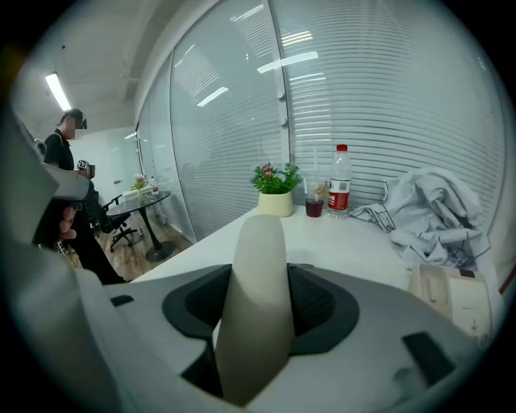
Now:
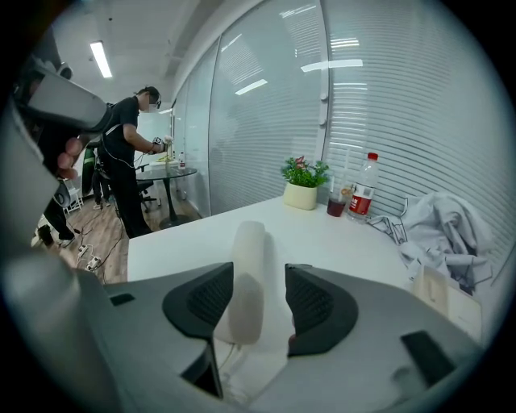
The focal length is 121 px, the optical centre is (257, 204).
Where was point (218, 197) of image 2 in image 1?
[197, 215]
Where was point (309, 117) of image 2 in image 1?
[270, 119]
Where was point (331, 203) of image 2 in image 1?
[309, 205]
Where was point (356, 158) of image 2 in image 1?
[325, 152]
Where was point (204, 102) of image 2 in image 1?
[165, 120]
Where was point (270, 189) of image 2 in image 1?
[247, 199]
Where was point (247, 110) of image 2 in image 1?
[207, 123]
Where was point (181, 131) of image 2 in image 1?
[148, 153]
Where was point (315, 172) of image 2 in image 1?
[285, 176]
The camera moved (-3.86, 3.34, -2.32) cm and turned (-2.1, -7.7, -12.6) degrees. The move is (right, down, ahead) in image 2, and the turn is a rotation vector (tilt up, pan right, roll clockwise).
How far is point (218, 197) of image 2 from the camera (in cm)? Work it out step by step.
Match in image 1: (197, 215)
Lens distortion: small
Without the rotation = (197, 215) rotated by (2.1, 7.7, 12.6) degrees = (216, 199)
Parallax in x = 216 - 218 = -2 px, too small to triangulate
Depth by eye: about 118.2 cm
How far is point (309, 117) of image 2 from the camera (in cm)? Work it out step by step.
Match in image 1: (270, 119)
Lens distortion: too large to triangulate
Depth by eye: about 43.8 cm
